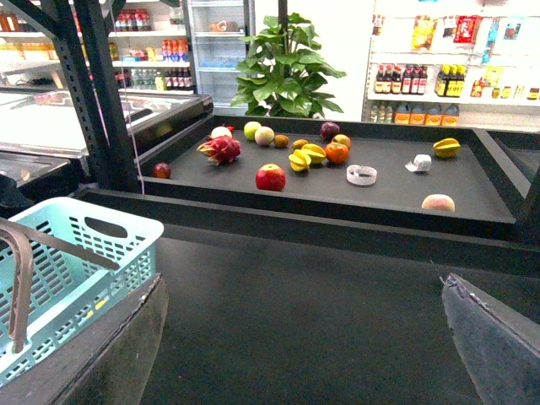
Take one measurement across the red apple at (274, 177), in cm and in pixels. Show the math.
Physical span ≈ 9.0 cm
Endpoints: (256, 177), (285, 177)
Span in pixels = 285 - 256 = 29 px
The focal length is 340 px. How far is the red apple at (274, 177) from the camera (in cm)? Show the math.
Depth = focal length · physical span / span in pixels = 340 · 9.0 / 29 = 105.5 cm
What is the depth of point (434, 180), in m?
1.10
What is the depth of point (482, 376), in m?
0.08
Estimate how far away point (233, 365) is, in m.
0.54
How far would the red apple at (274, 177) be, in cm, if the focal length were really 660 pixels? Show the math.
Depth = focal length · physical span / span in pixels = 660 · 9.0 / 29 = 204.8 cm
